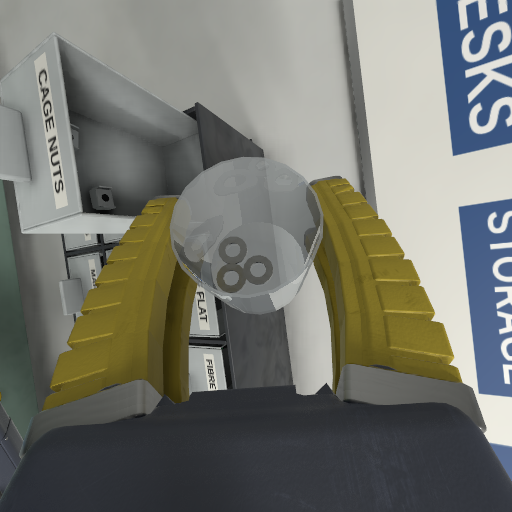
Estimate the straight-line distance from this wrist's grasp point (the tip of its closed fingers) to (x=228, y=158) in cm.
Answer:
12.8

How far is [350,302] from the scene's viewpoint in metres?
0.073

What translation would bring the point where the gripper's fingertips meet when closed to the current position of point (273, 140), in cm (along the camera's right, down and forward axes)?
(2.5, -13.0, 17.8)

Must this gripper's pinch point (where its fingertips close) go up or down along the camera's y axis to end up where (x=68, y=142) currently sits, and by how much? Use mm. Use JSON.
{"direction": "up", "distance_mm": 39}

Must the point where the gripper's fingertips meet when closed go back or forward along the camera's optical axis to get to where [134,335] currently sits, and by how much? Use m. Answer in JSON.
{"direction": "back", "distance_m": 0.073}

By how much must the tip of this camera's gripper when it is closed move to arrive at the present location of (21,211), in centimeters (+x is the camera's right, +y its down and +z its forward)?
(-13.8, -0.9, 0.6)

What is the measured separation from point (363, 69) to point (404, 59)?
0.123 ft

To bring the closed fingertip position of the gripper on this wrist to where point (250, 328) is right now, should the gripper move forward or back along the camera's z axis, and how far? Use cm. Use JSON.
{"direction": "forward", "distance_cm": 10.3}

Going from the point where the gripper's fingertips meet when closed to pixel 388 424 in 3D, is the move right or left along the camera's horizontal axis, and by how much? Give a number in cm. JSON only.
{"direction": "right", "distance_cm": 2.7}

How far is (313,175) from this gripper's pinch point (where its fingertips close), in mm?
193

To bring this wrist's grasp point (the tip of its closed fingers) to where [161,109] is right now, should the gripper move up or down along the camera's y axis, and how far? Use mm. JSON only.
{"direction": "up", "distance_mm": 97}

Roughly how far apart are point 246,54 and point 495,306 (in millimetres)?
401

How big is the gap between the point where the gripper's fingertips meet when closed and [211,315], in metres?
0.108

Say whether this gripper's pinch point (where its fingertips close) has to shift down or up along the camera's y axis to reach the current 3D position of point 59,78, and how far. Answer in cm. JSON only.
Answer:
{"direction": "up", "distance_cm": 7.1}

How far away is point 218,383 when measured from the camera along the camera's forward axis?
0.224 m

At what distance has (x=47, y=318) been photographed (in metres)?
0.598

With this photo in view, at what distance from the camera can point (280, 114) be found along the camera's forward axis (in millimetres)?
317

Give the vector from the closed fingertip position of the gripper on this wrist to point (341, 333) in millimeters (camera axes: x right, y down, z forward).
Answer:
(29, 41, -70)

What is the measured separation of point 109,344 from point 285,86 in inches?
13.58

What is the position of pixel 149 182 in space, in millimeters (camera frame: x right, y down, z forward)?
(-103, -71, 244)
